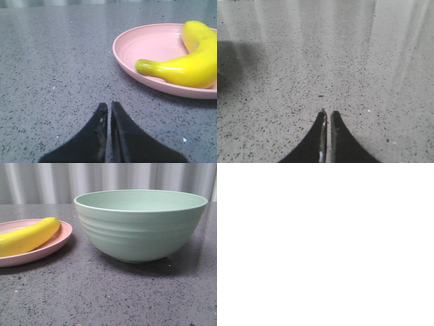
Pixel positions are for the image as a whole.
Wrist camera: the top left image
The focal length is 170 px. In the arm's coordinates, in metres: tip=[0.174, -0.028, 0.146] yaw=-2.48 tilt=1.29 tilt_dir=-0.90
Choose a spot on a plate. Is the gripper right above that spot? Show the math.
Plate: at (145, 45)
Where the gripper would land: (106, 154)
Offset right in the picture: about 0.068 m
Offset up in the picture: about 0.196 m
Picture right, in the arm's axes = (cos(yaw), sin(yaw)) = (cos(-2.48), sin(-2.48)) = (-0.789, -0.614)
Picture up, in the arm's axes = (-sin(yaw), cos(yaw)) = (0.614, -0.789)
Move = offset right * picture right + offset up * picture up = 0.068 * (-0.789, -0.614) + 0.196 * (0.614, -0.789) = (0.067, -0.196) m
Target = tip + move = (0.174, -0.028) + (0.067, -0.196) = (0.241, -0.224) m
Distance to move = sqrt(0.067^2 + (-0.196)^2) = 0.207 m
Lined up (within 0.02 m)? 0.207 >= 0.02, so no
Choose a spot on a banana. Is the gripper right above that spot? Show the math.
Banana: at (190, 64)
Where the gripper would land: (106, 154)
Offset right in the picture: about 0.085 m
Offset up in the picture: about 0.075 m
Picture right, in the arm's axes = (cos(yaw), sin(yaw)) = (cos(-2.48), sin(-2.48)) = (-0.789, -0.614)
Picture up, in the arm's axes = (-sin(yaw), cos(yaw)) = (0.614, -0.789)
Move = offset right * picture right + offset up * picture up = 0.085 * (-0.789, -0.614) + 0.075 * (0.614, -0.789) = (-0.021, -0.111) m
Target = tip + move = (0.174, -0.028) + (-0.021, -0.111) = (0.153, -0.139) m
Distance to move = sqrt((-0.021)^2 + (-0.111)^2) = 0.113 m
Lined up (within 0.02 m)? 0.113 >= 0.02, so no
